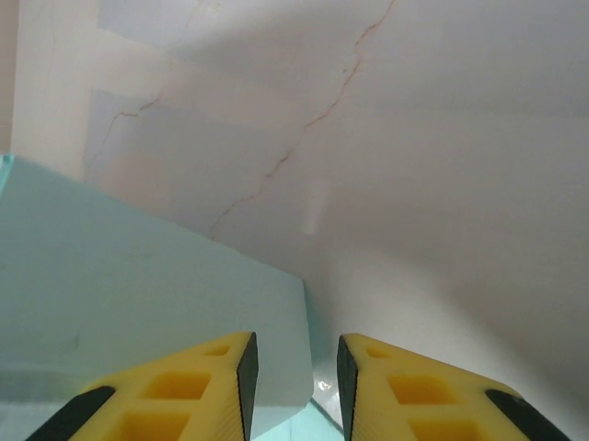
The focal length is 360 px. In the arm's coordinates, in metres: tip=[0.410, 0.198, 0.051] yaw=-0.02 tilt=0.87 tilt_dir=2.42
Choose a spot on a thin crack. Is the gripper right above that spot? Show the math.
Thin crack: pixel (269, 176)
Where the gripper would land: (371, 324)
Offset right in the image ≈ -0.049 m
Offset up in the image ≈ 0.056 m
Image right, in the arm's axes = (cos(yaw), sin(yaw)) = (cos(-0.02), sin(-0.02)) = (1.000, -0.020)
Image up, in the arm's axes = (-sin(yaw), cos(yaw)) = (0.020, 1.000)
Move = offset right * image right + offset up * image up = -0.049 * (1.000, -0.020) + 0.056 * (0.020, 1.000) = (-0.048, 0.057) m
Goal = tip + move = (0.410, 0.198) + (-0.048, 0.057) = (0.362, 0.255) m
Distance to move = sqrt((-0.048)^2 + 0.057^2) = 0.075 m
Lined up (within 0.02 m)? 0.075 >= 0.02, so no
